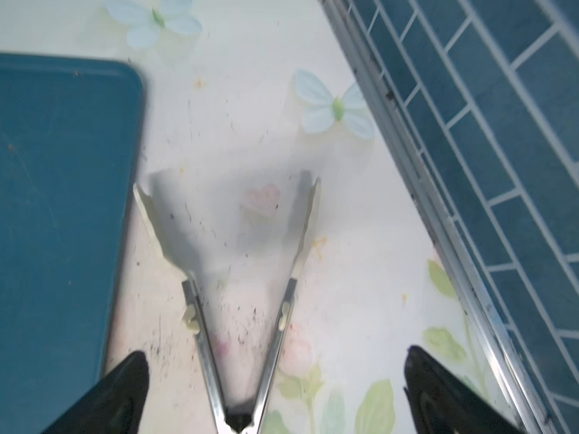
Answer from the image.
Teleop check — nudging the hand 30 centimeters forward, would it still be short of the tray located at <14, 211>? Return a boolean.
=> false
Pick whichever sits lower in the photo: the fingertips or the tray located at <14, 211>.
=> the fingertips
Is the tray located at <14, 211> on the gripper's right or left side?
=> left
